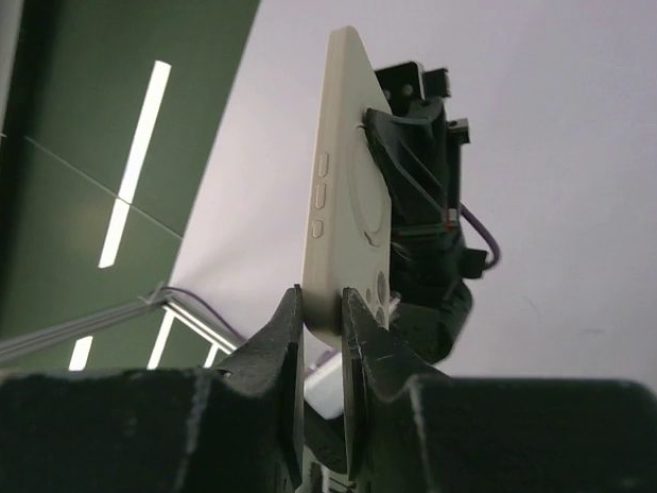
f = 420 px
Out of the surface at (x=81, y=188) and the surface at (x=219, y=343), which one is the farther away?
surface at (x=81, y=188)
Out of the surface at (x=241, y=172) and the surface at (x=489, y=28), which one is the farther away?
surface at (x=241, y=172)
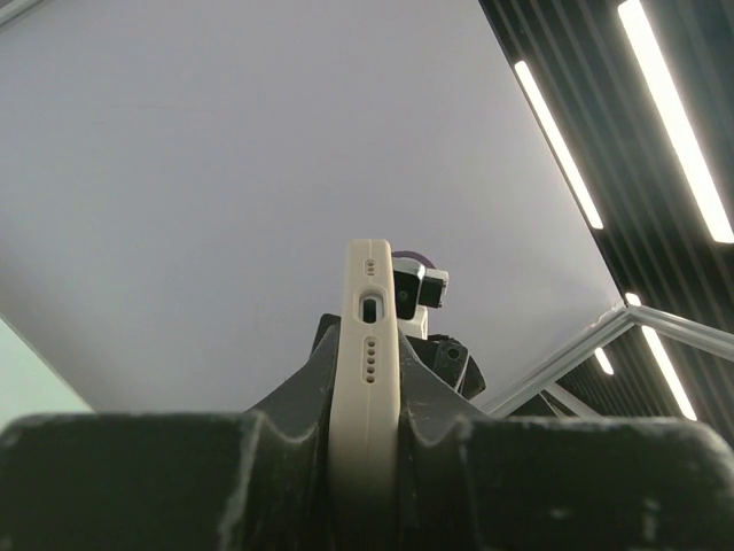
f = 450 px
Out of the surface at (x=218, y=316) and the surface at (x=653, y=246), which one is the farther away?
surface at (x=653, y=246)
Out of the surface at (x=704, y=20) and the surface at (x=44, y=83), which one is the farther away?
surface at (x=704, y=20)
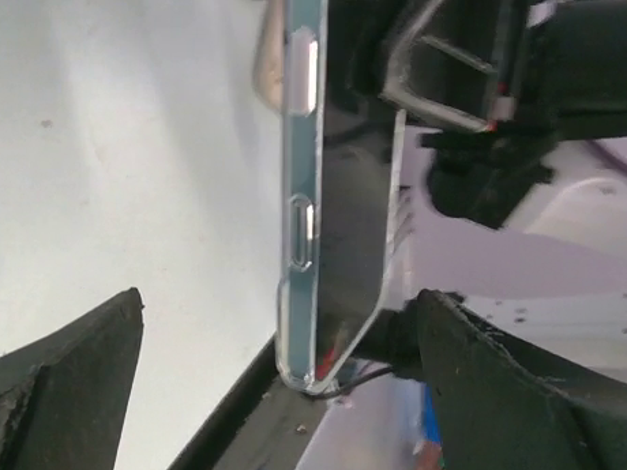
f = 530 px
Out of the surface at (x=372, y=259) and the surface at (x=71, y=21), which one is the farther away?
surface at (x=71, y=21)
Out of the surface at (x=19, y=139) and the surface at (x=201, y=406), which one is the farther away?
surface at (x=201, y=406)
